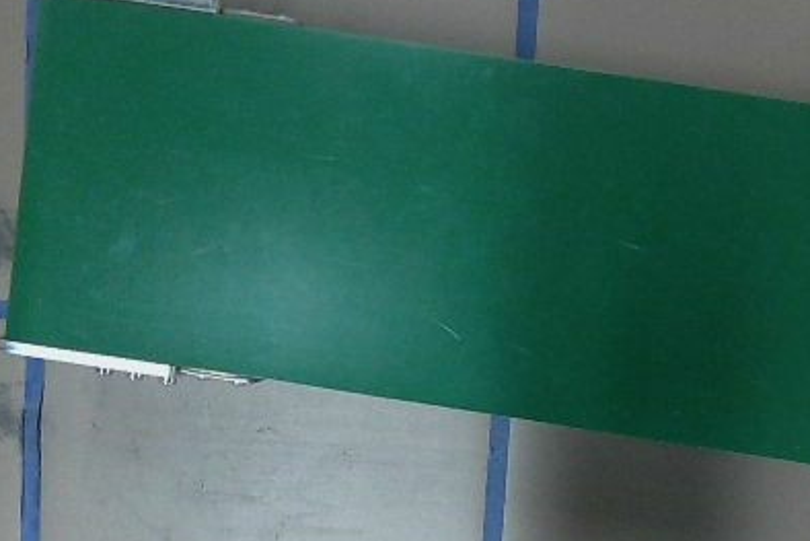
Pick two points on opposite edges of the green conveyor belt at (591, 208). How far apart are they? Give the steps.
True size ≈ 14.9 cm
Edge pixels: (559, 422), (612, 76)
Apparent size = √((612 − 559)² + (422 − 76)²) = 350 px
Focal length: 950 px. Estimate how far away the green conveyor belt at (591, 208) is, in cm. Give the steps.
Distance from the camera = focal length × true size ÷ apparent size = 950 × 14.9 ÷ 350 = 40.4 cm
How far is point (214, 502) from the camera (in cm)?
49.4
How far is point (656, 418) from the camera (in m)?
0.413
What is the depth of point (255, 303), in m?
0.413
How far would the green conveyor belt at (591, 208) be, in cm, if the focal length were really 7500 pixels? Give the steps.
Distance from the camera = focal length × true size ÷ apparent size = 7500 × 14.9 ÷ 350 = 319.3 cm
